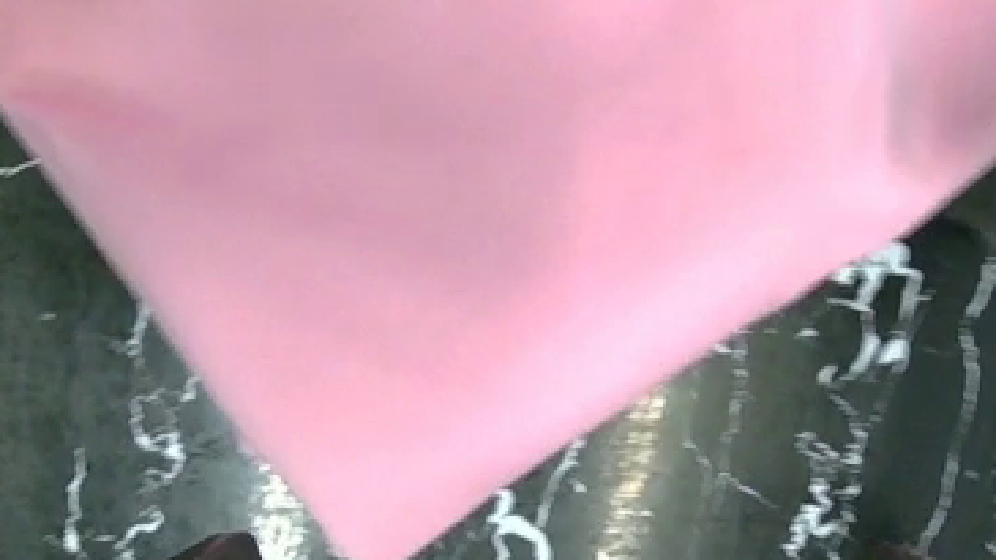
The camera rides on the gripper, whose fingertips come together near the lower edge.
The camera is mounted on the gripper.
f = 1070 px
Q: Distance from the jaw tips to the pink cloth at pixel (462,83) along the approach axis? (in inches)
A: 3.8
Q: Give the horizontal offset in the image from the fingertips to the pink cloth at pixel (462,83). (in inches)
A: 0.8 left
